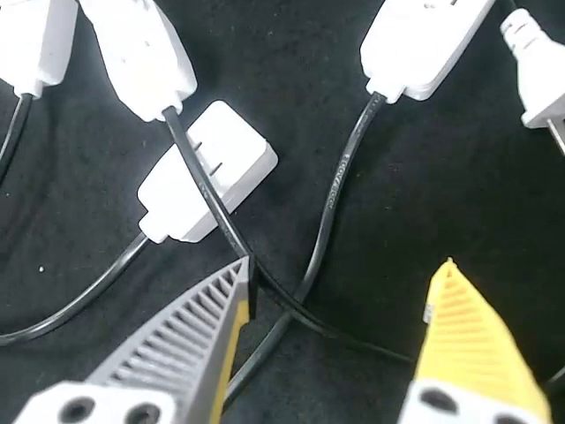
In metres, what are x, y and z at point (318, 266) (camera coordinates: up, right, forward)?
(-0.022, 0.016, 0.147)

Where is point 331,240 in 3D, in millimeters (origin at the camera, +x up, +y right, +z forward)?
(-13, 22, 148)

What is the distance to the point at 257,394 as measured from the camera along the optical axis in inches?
5.73

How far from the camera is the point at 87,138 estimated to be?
0.620 ft

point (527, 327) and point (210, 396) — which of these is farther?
point (527, 327)

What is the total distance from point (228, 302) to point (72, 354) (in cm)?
10.6

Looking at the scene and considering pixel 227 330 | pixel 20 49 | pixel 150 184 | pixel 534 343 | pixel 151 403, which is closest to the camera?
pixel 151 403

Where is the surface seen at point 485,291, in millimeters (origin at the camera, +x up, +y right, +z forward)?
(-28, 69, 131)

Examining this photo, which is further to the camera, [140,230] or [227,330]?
[140,230]

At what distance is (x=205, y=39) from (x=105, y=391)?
0.15m

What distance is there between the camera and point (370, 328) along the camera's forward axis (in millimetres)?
139

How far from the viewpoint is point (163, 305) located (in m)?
0.16

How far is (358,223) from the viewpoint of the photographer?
0.481 ft

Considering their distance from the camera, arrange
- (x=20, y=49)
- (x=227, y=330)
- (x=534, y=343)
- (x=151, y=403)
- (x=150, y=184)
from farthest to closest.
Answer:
(x=20, y=49), (x=150, y=184), (x=534, y=343), (x=227, y=330), (x=151, y=403)

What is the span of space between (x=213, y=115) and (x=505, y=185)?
4.12 inches

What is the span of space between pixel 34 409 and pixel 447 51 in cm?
14.3

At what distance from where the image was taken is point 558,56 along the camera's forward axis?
0.405ft

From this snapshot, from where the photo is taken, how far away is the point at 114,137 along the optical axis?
18.5 cm

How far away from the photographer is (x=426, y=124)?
0.15m

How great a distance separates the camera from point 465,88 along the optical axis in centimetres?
14.5

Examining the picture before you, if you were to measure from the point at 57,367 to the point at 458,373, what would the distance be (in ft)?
0.52

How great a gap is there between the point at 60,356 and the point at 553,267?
189 mm

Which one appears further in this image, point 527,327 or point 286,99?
point 286,99
